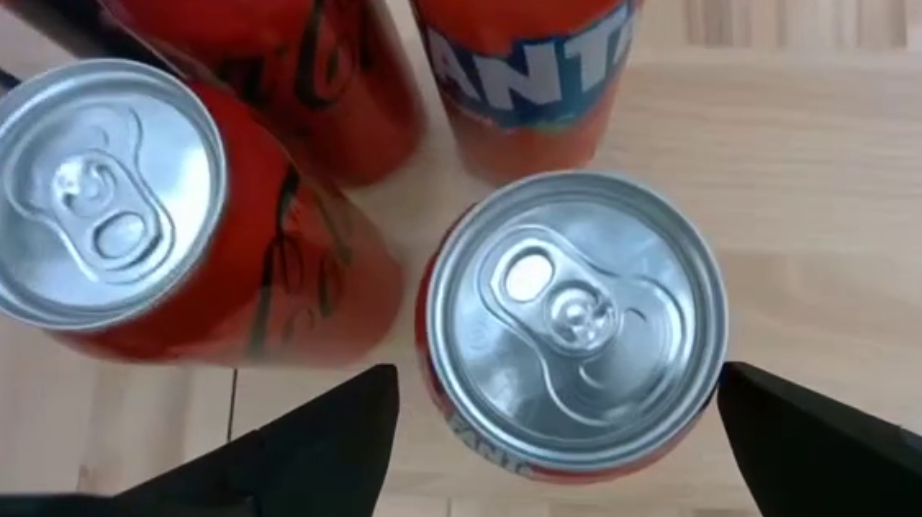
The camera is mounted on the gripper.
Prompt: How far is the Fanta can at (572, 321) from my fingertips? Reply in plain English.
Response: It's 2.0 cm.

